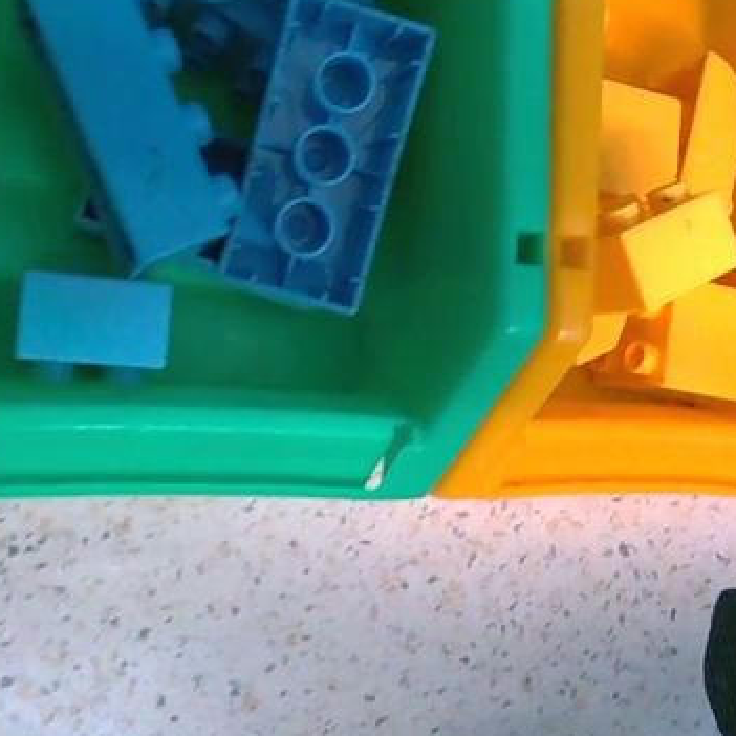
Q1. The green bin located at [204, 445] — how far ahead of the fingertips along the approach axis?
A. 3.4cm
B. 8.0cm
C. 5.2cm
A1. B

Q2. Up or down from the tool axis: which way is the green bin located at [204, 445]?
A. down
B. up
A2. A

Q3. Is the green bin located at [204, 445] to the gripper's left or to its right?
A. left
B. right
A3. A

